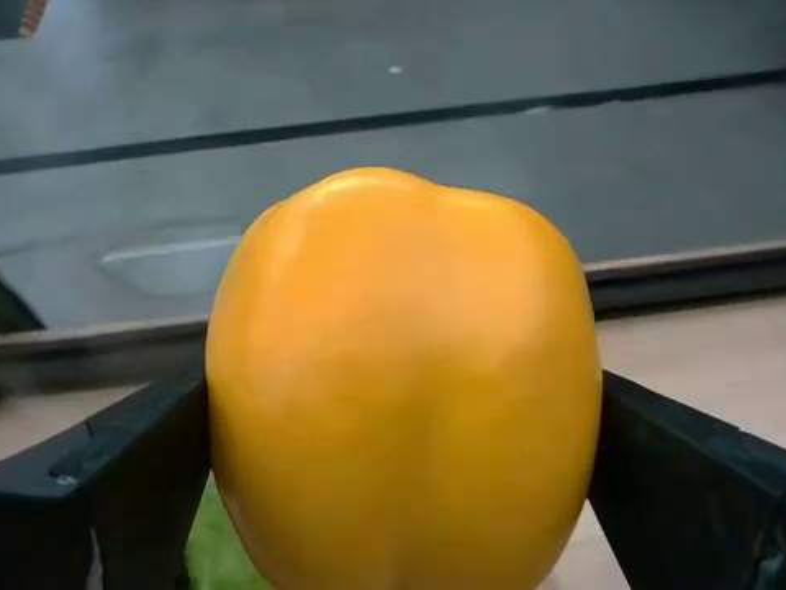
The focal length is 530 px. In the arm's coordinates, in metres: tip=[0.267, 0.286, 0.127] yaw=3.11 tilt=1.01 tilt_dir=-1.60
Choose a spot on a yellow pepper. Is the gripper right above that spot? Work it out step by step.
Yellow pepper: pixel (402, 376)
Spot straight below the gripper: (385, 393)
Offset right in the image ≈ -0.001 m
Offset up in the image ≈ -0.014 m, ignoring height (the point only appears above the landing spot because of the viewpoint)
Image right, in the arm's axes = (cos(yaw), sin(yaw)) = (cos(3.11), sin(3.11)) = (-1.000, 0.032)
Image up, in the arm's axes = (-sin(yaw), cos(yaw)) = (-0.032, -1.000)
Move = offset right · image right + offset up · image up = -0.001 · (-1.000, 0.032) + (-0.014) · (-0.032, -1.000) = (0.001, 0.014) m
Goal = tip + move = (0.267, 0.286) + (0.001, 0.014) = (0.268, 0.300) m
Distance to move = √(0.001² + 0.014²) = 0.014 m
Lined up (within 0.02 m)? 0.014 < 0.02, so yes
